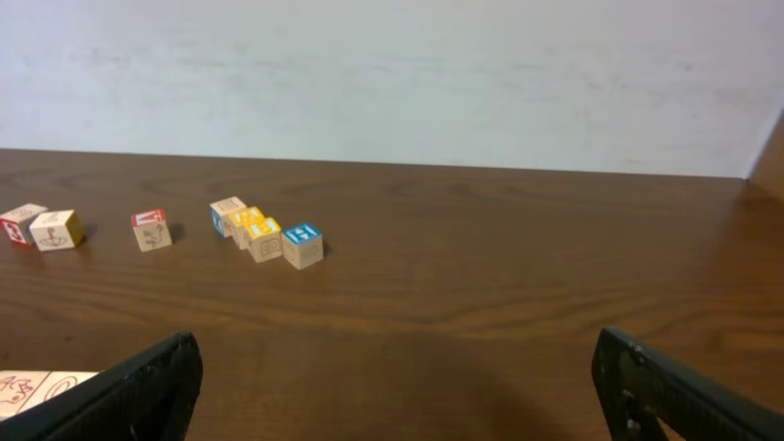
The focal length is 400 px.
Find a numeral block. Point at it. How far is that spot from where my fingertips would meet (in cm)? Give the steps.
Where the fingertips would meet: pixel (387, 364), depth ~ 9.5 cm
Numeral block: pixel (303, 240), depth ~ 37.4 cm
Forward = object depth - fingertip depth = 37.4 - 9.5 = 27.9 cm
Right of the fingertips ~ -8.0 cm
Down from the fingertips ~ -1.4 cm
Distance = sqrt(forward**2 + right**2 + down**2) = sqrt(27.9**2 + (-8.0)**2 + (-1.4)**2) = 29.1 cm
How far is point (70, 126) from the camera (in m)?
0.594
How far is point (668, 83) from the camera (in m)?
0.546
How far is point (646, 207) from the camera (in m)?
0.522
